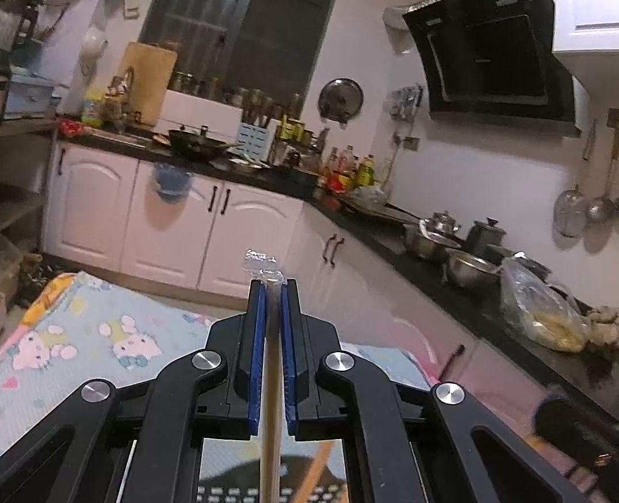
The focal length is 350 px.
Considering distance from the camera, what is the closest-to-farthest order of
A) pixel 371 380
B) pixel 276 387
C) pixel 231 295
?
pixel 371 380
pixel 276 387
pixel 231 295

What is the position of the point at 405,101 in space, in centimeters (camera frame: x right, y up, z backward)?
(60.7, 89.6, -198.5)

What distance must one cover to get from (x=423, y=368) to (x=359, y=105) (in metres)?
1.823

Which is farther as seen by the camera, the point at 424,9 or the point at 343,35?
the point at 343,35

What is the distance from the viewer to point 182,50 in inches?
73.37

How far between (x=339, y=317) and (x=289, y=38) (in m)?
1.782

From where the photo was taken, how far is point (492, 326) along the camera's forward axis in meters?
0.644

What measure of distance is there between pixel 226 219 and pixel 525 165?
4.406 ft

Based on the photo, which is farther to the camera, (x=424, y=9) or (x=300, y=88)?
(x=300, y=88)

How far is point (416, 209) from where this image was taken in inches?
70.74

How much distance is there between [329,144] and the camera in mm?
2207

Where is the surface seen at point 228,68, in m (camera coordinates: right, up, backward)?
(-0.495, 1.142, -1.968)

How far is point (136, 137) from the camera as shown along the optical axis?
1625 millimetres

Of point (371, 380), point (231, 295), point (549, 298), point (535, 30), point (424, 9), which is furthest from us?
point (231, 295)

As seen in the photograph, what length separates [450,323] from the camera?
2.537 feet

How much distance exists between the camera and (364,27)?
2.029 metres

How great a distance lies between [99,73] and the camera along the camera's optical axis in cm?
161.9

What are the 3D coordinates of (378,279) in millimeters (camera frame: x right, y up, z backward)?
(213, -88, -1087)

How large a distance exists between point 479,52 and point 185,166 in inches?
54.20

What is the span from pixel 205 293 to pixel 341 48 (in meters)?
1.732

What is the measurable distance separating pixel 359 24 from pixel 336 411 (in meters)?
2.504

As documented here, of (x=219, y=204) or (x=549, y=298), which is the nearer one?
(x=549, y=298)

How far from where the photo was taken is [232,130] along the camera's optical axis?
2.008m
